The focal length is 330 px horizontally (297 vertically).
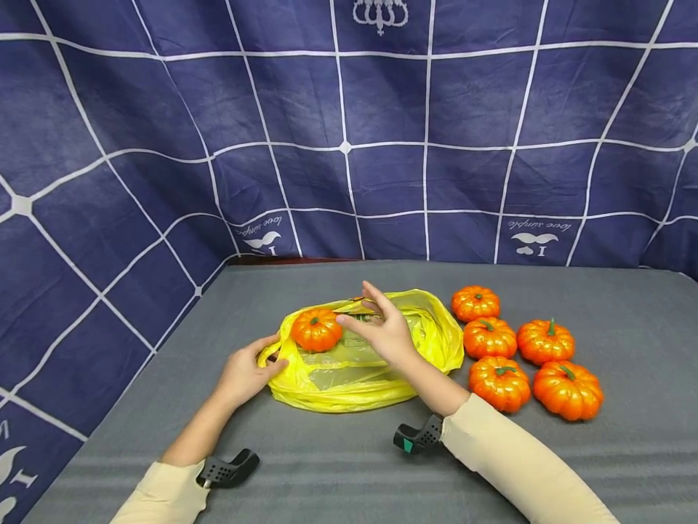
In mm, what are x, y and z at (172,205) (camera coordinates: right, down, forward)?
(-310, -111, 617)

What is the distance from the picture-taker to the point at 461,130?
1.793 feet

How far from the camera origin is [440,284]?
0.677 metres

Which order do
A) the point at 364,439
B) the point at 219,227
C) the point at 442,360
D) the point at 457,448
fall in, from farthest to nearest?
the point at 219,227
the point at 442,360
the point at 364,439
the point at 457,448

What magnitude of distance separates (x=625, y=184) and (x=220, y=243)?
83.6 cm

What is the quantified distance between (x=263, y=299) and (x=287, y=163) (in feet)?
0.999

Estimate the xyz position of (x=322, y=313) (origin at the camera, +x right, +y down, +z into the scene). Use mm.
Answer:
(-44, 97, 571)

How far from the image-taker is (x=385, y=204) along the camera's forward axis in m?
0.679

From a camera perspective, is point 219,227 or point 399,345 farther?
point 219,227

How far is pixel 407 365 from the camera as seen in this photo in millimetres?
404

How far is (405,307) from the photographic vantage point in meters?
0.615

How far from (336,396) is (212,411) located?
156mm

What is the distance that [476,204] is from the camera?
2.163ft

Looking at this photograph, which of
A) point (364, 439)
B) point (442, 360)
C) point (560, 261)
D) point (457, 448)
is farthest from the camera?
point (560, 261)

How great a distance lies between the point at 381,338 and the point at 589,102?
0.527 metres

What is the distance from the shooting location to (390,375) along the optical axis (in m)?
0.496

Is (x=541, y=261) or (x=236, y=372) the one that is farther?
(x=541, y=261)

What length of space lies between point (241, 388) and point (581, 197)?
677 millimetres

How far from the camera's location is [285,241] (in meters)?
0.774

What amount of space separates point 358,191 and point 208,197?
10.69 inches

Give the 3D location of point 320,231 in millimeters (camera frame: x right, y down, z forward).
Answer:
(-63, -75, 750)

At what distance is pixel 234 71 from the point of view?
56.3 centimetres

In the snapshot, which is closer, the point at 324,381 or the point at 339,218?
the point at 324,381
